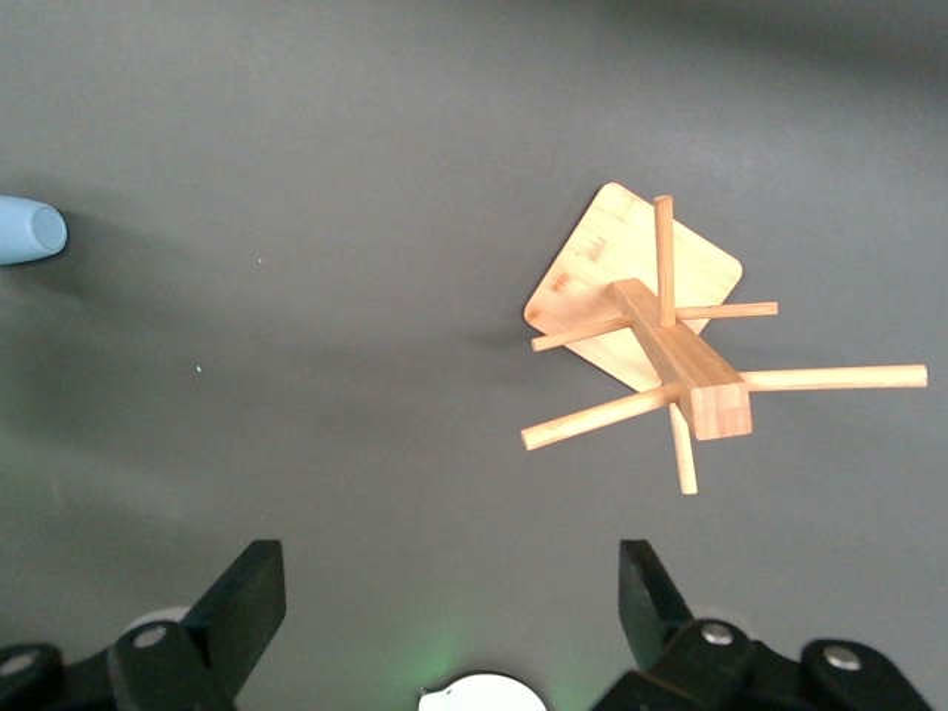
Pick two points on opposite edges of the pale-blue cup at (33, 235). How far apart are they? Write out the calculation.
Actual size ~ 6.2 cm
Endpoints: (33, 200), (33, 259)
Apparent size = 259 - 200 = 59 px
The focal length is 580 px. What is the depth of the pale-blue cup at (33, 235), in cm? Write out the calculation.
Depth = focal length * actual size / apparent size = 580 * 6.2 / 59 = 60.9 cm
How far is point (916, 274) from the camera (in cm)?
54.1
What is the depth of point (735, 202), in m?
0.544
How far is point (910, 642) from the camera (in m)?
0.635
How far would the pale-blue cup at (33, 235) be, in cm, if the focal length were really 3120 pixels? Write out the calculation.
Depth = focal length * actual size / apparent size = 3120 * 6.2 / 59 = 327.9 cm
